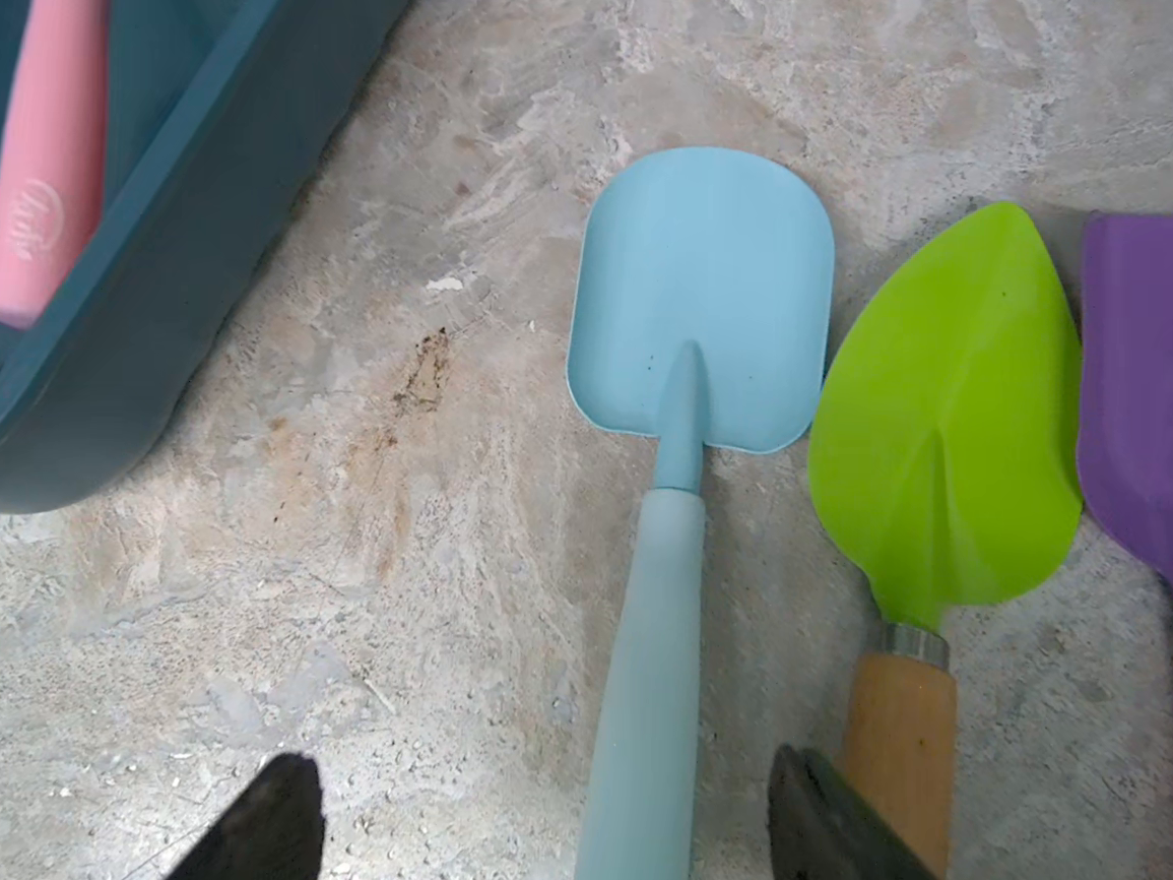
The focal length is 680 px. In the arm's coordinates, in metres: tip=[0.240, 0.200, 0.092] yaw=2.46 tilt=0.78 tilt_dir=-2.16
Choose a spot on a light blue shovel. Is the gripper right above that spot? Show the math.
Light blue shovel: pixel (706, 247)
Where the gripper would land: (558, 721)
Error right in the picture ≈ 0.045 m
Error up in the picture ≈ 0.125 m
Picture right, in the arm's axes = (cos(yaw), sin(yaw)) = (cos(2.46), sin(2.46)) = (-0.777, 0.630)
Picture up, in the arm's axes = (-sin(yaw), cos(yaw)) = (-0.630, -0.777)
Move = error right × picture right + error up × picture up = 0.045 × (-0.777, 0.630) + 0.125 × (-0.630, -0.777) = (-0.114, -0.069) m
New position = tip + move = (0.240, 0.200) + (-0.114, -0.069) = (0.126, 0.131) m
Length of the move = √((-0.114)² + (-0.069)²) = 0.133 m
Lined up (within 0.02 m)? 0.133 ≥ 0.02, so no
